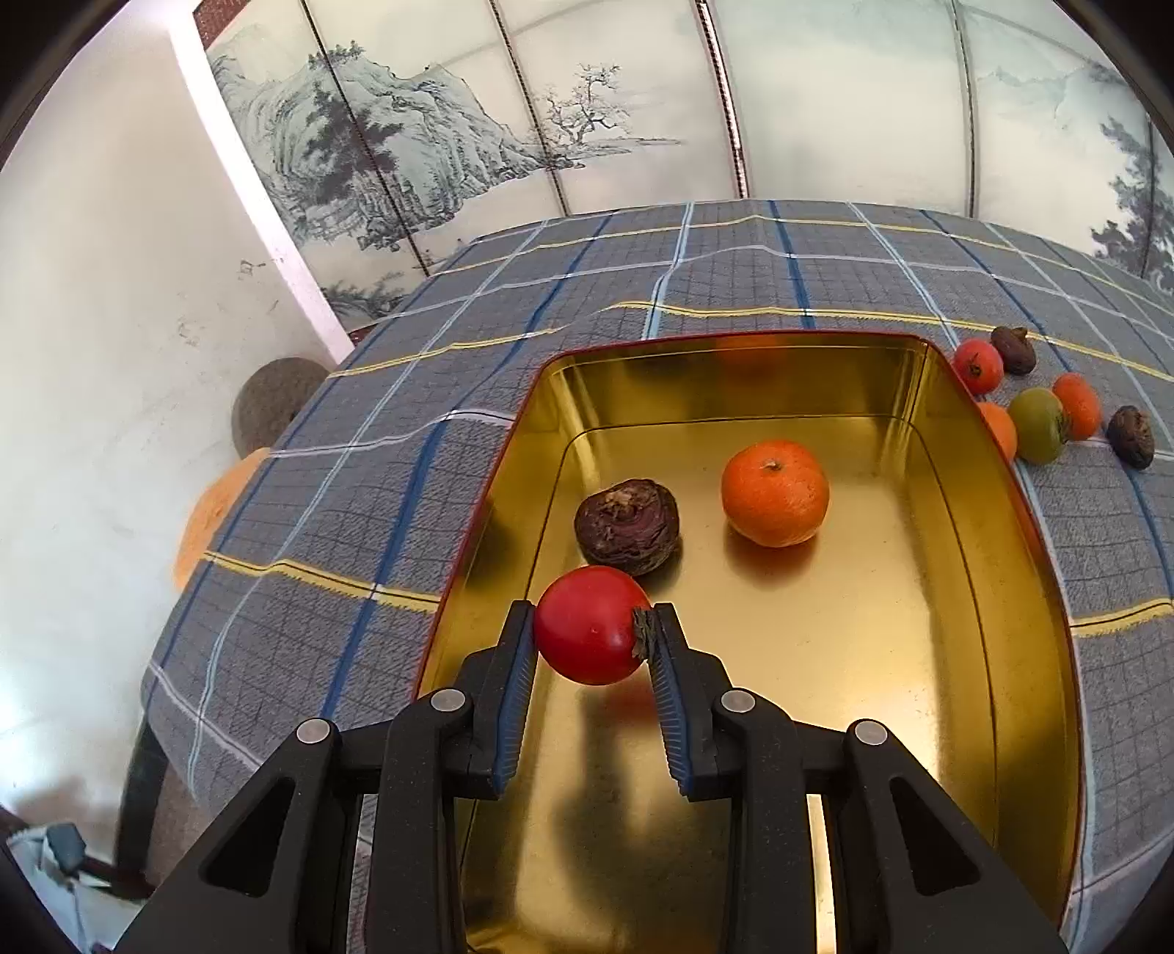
### If the orange at pixel (x=775, y=492) is pushed straight away from the red tomato at pixel (x=589, y=624), which way does the orange at pixel (x=775, y=492) slide in the image, right or left?
right

### If the photo is rotated 180 degrees, on which side of the red tomato at pixel (x=589, y=624) does the orange at pixel (x=775, y=492) appear, left or right?
left

